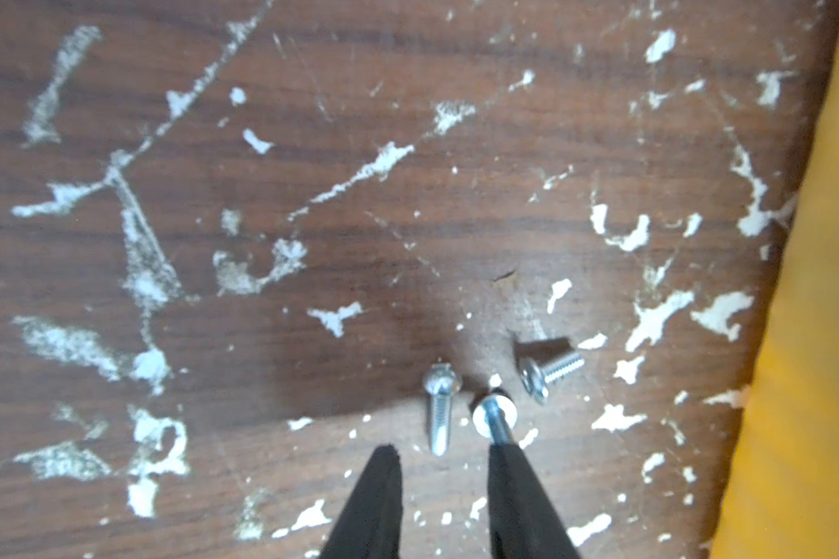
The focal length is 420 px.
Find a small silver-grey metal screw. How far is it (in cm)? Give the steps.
Pixel: (441, 380)
Edges: (442, 363), (442, 454)
Size in pixels = 454 - 363 = 91 px
True size ≈ 2.5 cm
Depth = focal length * true size / size in pixels = 420 * 2.5 / 91 = 11.5 cm
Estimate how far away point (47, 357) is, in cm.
9.5
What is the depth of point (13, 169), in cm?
8.5
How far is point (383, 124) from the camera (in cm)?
9.2
